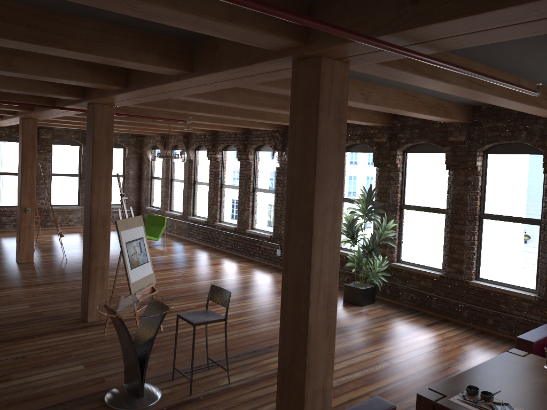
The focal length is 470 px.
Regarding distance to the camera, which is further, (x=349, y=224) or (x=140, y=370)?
(x=349, y=224)

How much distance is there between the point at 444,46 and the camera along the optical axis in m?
2.78

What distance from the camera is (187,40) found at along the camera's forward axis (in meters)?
4.13

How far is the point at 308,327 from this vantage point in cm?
321

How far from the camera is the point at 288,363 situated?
3.35 meters

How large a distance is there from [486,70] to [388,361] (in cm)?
357

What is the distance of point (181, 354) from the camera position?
572cm

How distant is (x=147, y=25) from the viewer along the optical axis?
3.72 m

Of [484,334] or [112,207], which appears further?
[112,207]

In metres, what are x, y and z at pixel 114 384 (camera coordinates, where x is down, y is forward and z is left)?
(2.08, 4.90, 1.65)

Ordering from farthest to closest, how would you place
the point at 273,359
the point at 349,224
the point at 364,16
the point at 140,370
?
the point at 349,224
the point at 273,359
the point at 140,370
the point at 364,16

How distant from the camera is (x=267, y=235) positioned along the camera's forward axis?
1117 cm

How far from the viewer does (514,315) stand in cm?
677

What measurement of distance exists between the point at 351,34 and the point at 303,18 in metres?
0.34

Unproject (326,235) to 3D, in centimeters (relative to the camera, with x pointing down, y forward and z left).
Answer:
(36, 327, -37)

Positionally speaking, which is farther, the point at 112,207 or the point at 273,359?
the point at 112,207

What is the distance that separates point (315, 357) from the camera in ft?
10.7

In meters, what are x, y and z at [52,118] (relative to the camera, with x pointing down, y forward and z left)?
(-1.40, 10.30, 4.82)

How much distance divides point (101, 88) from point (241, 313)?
3.98 m

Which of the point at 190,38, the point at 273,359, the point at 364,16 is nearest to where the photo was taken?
the point at 364,16

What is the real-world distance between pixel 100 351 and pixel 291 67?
431 cm

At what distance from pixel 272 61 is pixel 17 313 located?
19.2 feet

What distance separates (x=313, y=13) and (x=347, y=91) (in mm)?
597
